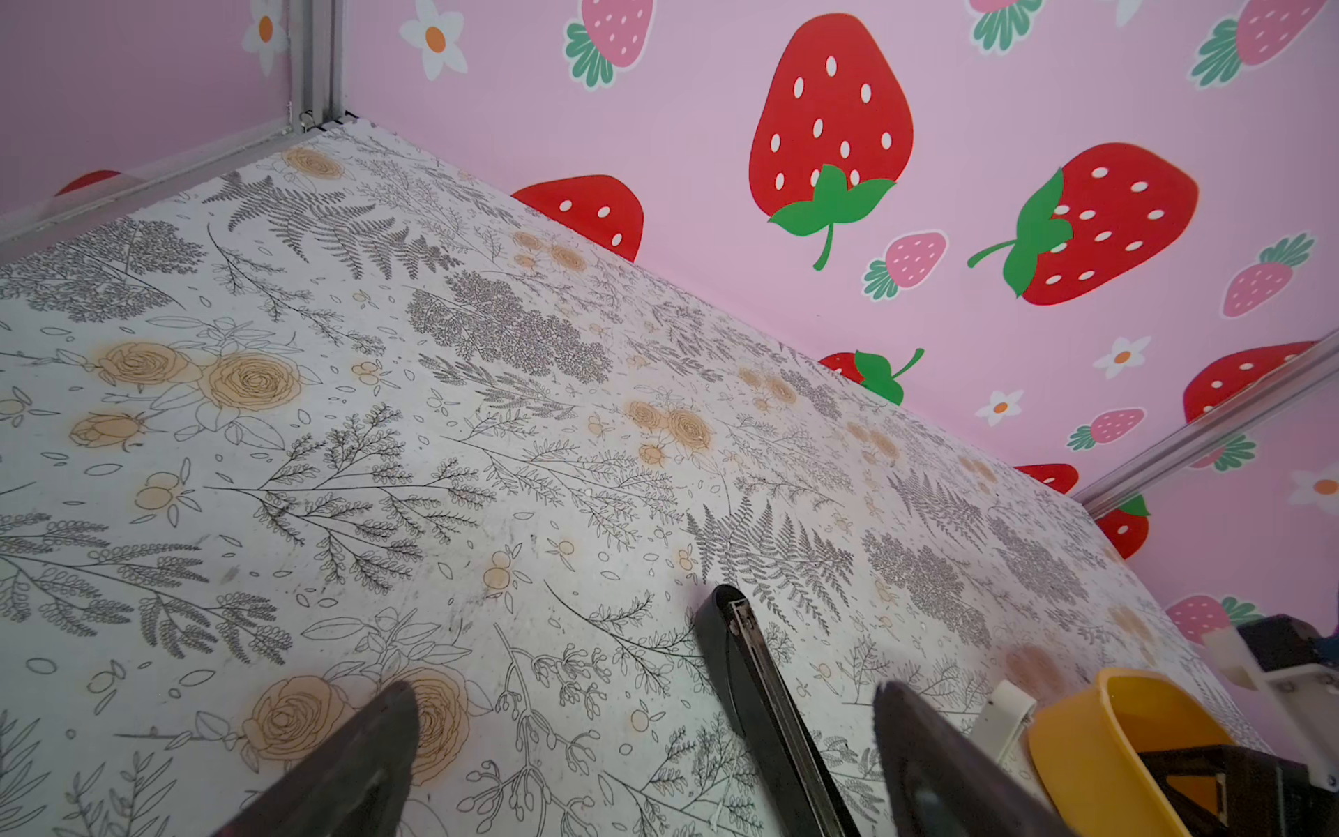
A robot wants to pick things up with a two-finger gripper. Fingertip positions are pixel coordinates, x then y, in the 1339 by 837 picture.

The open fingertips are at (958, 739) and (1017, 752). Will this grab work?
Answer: Yes

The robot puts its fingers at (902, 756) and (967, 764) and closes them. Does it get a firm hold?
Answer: No

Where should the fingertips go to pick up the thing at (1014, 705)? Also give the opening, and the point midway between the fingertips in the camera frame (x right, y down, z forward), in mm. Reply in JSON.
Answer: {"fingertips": [[974, 692], [983, 757]], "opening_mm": 38, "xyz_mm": [188, 152, 266]}

